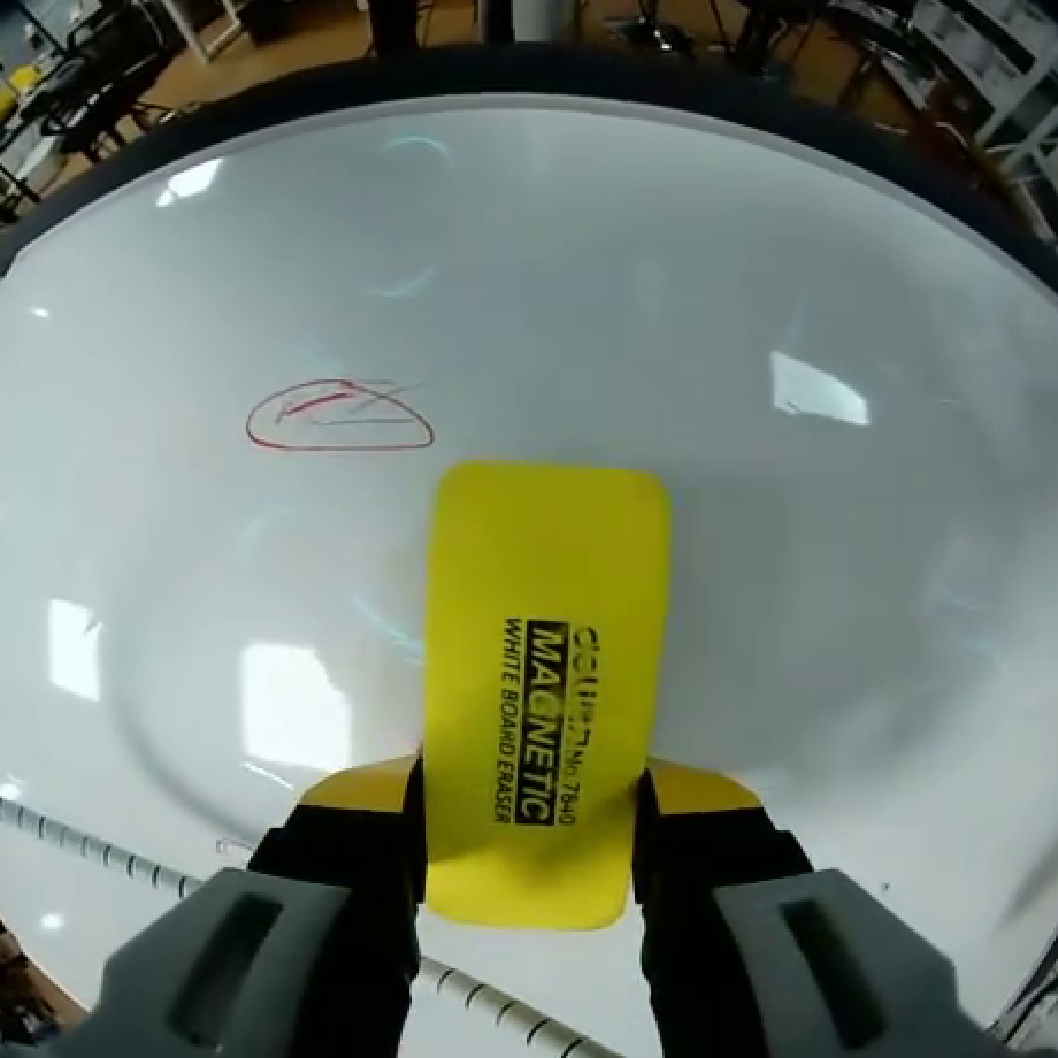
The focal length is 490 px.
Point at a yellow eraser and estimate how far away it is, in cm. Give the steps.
Position in the image: (546, 606)
Endpoints: (427, 690), (654, 702)
Size in the image = √((654 - 427)² + (702 - 690)²) = 227 px
Actual size ≈ 4.3 cm
Depth = focal length × actual size / size in the image = 490 × 4.3 / 227 = 9.3 cm
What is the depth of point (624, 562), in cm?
8.9
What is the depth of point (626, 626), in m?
0.088
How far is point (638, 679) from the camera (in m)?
0.087
